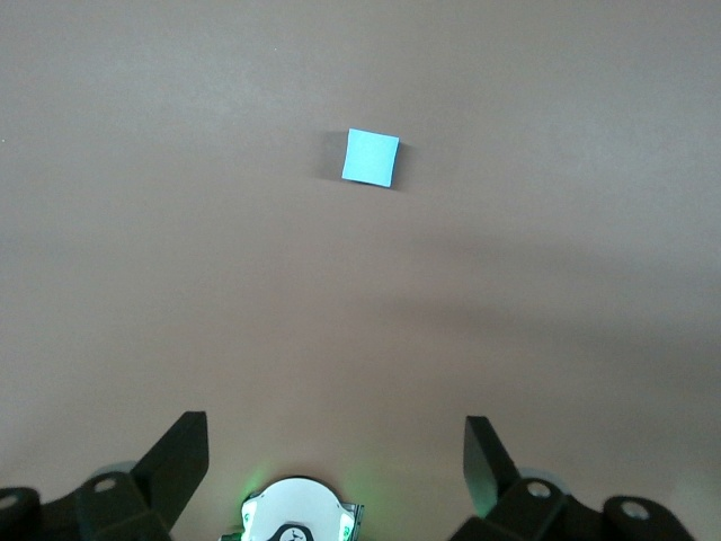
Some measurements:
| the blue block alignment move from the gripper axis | 20 mm to the right; 179 mm up. |
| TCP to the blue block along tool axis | 378 mm. |
